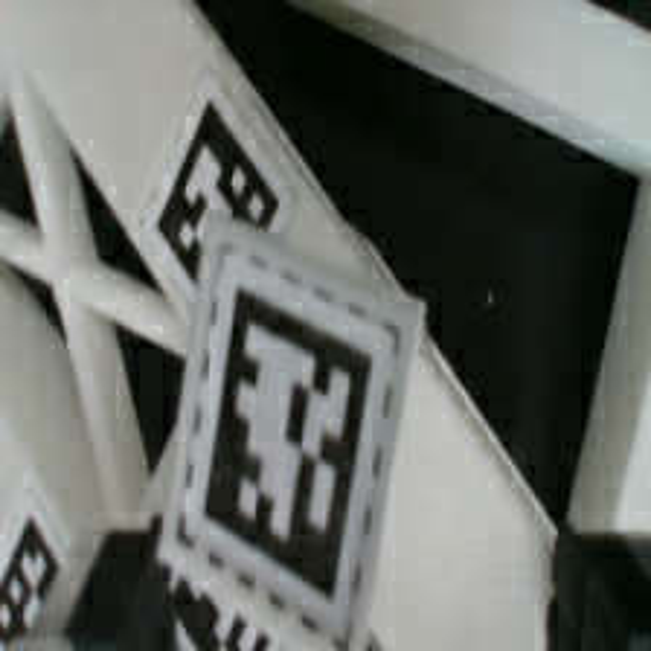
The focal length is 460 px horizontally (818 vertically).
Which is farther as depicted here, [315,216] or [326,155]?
[326,155]

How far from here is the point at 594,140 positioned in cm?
16.4

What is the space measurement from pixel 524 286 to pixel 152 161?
149 mm

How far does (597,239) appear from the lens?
0.184 metres

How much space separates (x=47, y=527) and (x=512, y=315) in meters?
0.165

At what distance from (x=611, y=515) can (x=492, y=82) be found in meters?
0.096

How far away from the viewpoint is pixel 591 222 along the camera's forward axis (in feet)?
0.601

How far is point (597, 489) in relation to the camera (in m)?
0.175

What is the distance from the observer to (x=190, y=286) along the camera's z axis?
0.311 ft

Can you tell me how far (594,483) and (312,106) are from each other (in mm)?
138

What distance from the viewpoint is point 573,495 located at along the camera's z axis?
7.52 inches

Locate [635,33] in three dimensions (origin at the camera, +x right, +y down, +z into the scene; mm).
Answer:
(99, -52, 149)

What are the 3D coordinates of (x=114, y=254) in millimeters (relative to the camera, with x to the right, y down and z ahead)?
(-92, -16, 197)

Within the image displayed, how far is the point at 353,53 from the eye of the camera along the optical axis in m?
0.183

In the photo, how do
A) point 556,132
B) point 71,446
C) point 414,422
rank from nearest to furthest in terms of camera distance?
point 414,422 < point 71,446 < point 556,132

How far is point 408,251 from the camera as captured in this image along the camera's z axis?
0.620 feet

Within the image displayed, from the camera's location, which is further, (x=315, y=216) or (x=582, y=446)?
(x=582, y=446)

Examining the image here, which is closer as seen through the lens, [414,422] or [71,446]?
[414,422]

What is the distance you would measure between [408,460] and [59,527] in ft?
0.257

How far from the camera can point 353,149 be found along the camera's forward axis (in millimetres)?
186

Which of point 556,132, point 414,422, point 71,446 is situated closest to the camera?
point 414,422

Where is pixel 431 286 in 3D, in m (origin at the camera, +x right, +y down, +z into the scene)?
(0.042, -0.008, 0.190)

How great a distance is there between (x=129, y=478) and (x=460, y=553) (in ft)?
0.252
